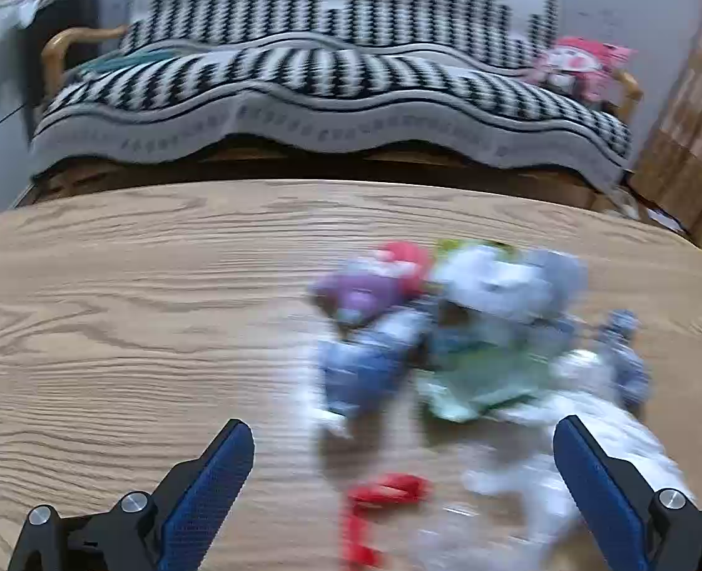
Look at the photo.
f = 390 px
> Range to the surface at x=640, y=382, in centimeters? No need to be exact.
20
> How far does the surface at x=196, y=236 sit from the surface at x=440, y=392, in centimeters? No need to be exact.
24
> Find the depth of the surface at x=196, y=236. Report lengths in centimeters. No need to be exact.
32
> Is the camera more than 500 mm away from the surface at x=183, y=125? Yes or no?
yes
